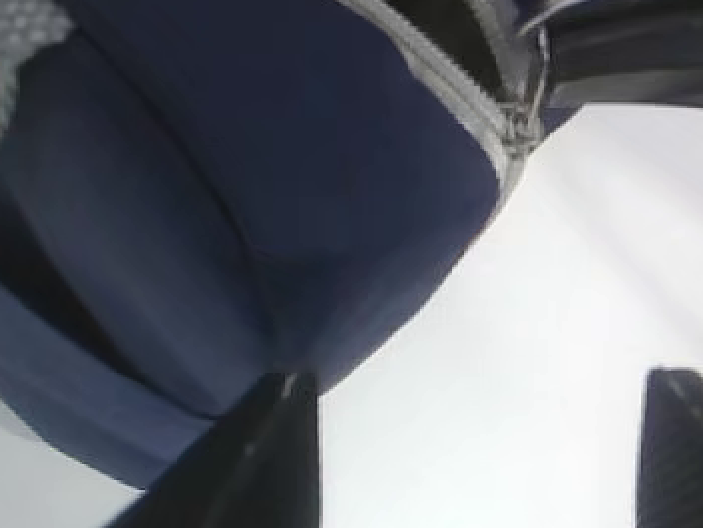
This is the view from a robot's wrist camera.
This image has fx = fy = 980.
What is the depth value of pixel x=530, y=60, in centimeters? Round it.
Depth: 15 centimetres.
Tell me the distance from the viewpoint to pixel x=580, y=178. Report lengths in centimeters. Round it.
That's 42 centimetres.
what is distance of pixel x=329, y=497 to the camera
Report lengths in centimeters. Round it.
About 36 centimetres from the camera.
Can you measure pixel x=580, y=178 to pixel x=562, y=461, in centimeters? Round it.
Best guess: 12 centimetres.
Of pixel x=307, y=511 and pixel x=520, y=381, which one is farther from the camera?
That's pixel x=520, y=381.
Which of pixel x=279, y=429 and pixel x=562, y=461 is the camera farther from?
It would be pixel x=562, y=461.
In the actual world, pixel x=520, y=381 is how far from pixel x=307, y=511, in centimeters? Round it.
Around 29 centimetres.
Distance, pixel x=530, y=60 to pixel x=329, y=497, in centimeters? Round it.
roughly 24 centimetres
